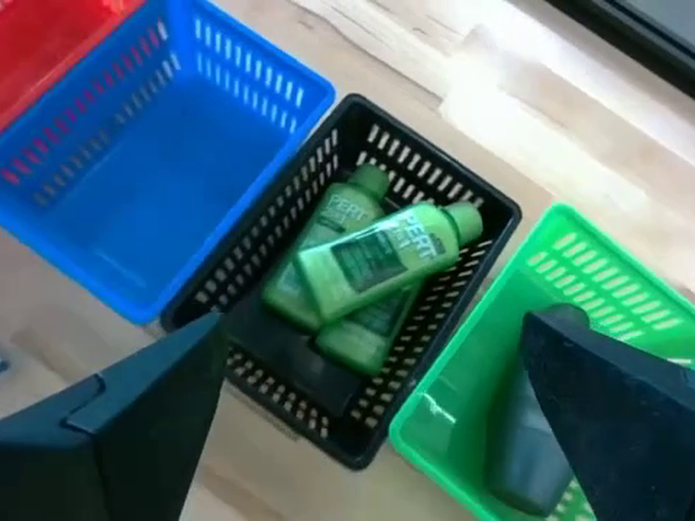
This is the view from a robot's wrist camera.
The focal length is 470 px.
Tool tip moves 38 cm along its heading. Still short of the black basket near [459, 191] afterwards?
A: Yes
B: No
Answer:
B
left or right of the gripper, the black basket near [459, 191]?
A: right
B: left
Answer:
A
